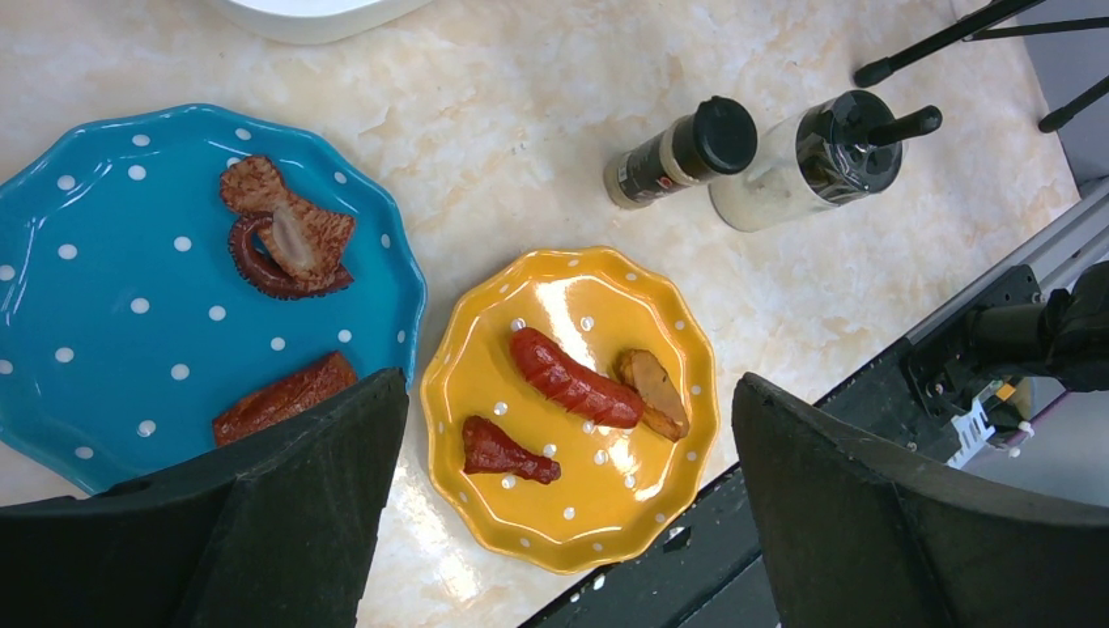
Operator: From the camera's view, which side of the red sausage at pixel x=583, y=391 should I push, left or right, to slide it toward the shaker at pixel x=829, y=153?
Robot: left
Operator: To list the red sausage after the shaker when naming things across the image from one edge to the other, which edge, left or right, do you begin at?
Robot: right
Operator: If this image loads line by line from the top down, which of the red sausage or the shaker appears on screen first?
Robot: the shaker
Operator: A slot cut to match the width of the red sausage is used for the yellow plate at pixel x=583, y=522. Is the slot too wide or too narrow for it?
Robot: too narrow
